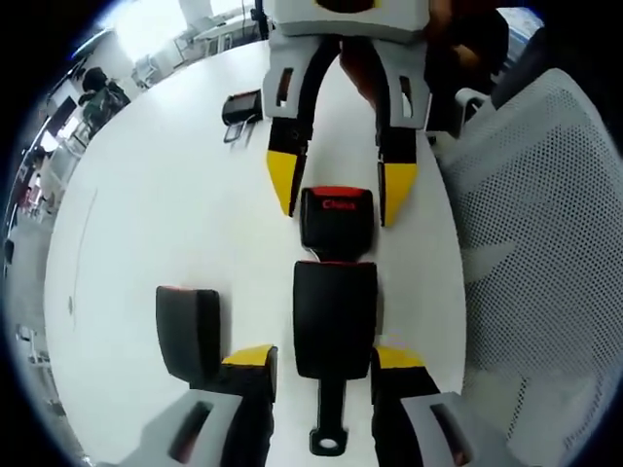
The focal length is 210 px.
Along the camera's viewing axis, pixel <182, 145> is 0.198 metres out.
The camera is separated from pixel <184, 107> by 0.227 metres.
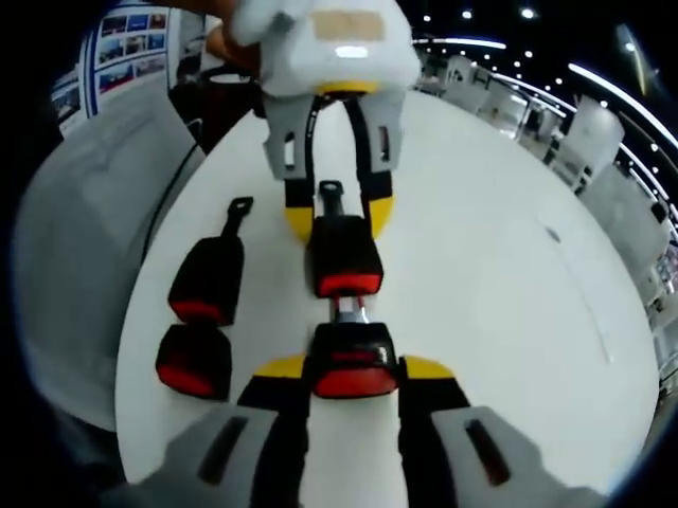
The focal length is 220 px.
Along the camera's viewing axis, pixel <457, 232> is 0.242 metres out.
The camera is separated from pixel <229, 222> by 0.211 metres.
